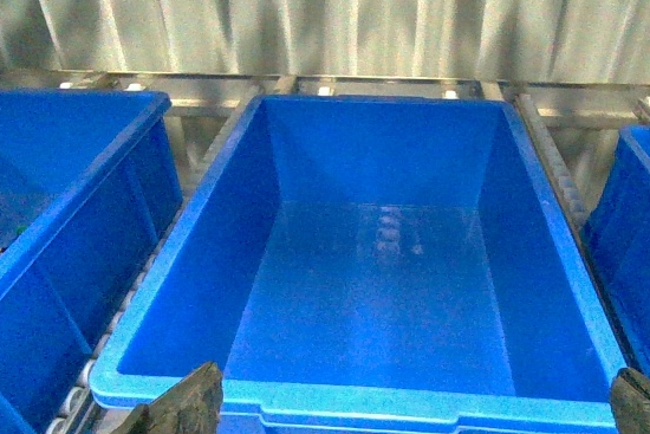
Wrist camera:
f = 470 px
(1) whats the distance to the empty crate at pixel (403, 407) from the gripper fingers
[A] 41.0 centimetres
[B] 88.4 centimetres
[C] 19.1 centimetres
Solution: C
